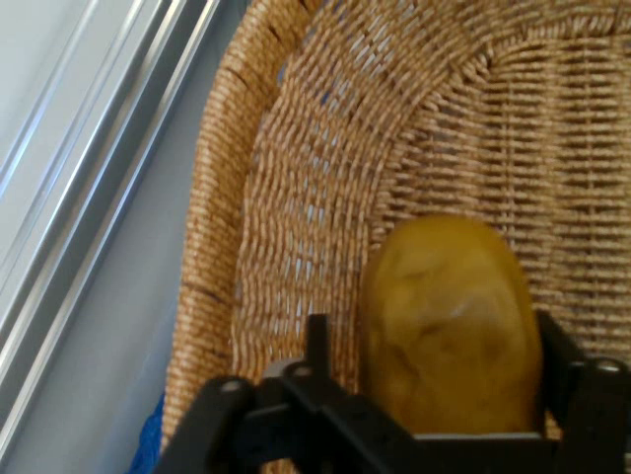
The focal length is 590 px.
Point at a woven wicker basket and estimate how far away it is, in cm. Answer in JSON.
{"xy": [360, 116], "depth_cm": 23.9}
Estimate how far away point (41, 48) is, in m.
0.36
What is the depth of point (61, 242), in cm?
34.7
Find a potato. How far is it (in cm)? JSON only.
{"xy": [452, 355], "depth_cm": 16.3}
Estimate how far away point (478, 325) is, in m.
0.16
